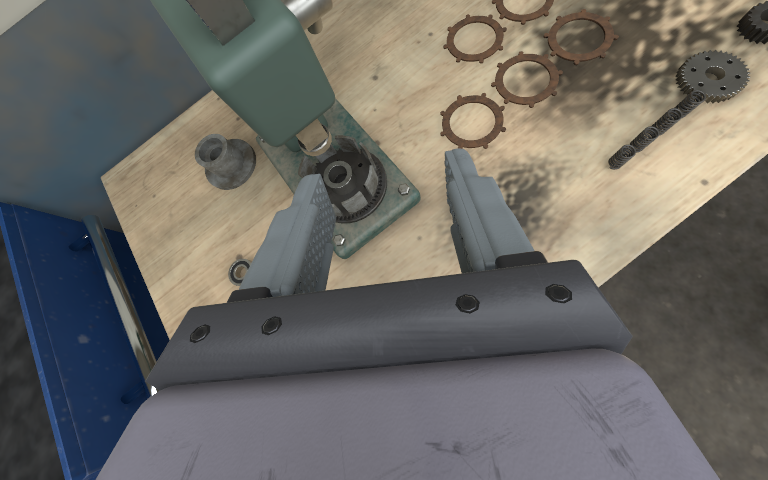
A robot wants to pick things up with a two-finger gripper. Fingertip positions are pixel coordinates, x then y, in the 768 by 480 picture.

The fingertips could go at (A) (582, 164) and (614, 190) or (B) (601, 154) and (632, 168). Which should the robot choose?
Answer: B

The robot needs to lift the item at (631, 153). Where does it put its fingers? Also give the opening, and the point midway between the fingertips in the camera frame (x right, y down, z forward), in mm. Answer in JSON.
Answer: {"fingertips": [[603, 151], [630, 171]], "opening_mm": 38, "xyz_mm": [292, -99, 372]}

